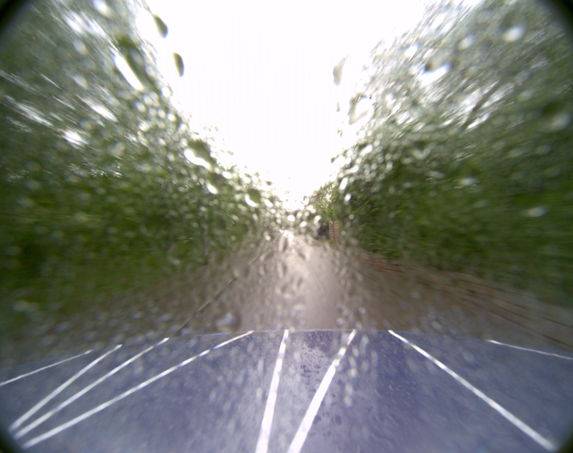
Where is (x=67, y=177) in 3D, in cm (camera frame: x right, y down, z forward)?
(-350, -81, 320)

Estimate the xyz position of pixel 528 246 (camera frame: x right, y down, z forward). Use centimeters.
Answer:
(316, 24, 264)

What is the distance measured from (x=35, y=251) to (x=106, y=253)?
4.07 ft

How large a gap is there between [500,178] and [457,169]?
1647 millimetres

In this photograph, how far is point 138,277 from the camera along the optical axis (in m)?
5.15

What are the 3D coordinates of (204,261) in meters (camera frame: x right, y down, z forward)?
(-3.23, 1.27, 7.79)

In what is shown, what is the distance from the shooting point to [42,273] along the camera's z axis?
3731 millimetres

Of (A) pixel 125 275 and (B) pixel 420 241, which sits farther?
(A) pixel 125 275

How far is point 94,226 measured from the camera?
6.40 metres

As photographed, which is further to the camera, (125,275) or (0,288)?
(125,275)

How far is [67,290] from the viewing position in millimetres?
3515

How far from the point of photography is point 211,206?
9.97 metres

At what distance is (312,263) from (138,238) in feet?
22.3

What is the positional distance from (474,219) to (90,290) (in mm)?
7250

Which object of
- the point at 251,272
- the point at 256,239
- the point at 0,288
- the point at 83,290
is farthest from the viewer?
the point at 256,239

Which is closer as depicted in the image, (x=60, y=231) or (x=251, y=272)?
(x=60, y=231)

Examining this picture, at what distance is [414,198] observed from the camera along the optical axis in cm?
539

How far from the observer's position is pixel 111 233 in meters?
5.48

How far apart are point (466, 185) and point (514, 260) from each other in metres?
1.39

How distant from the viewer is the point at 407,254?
4902mm

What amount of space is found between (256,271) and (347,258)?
4832 millimetres

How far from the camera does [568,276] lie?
2.20 m

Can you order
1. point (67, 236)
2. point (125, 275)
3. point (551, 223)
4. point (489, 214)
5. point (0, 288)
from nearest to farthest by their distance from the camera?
point (551, 223), point (489, 214), point (0, 288), point (67, 236), point (125, 275)
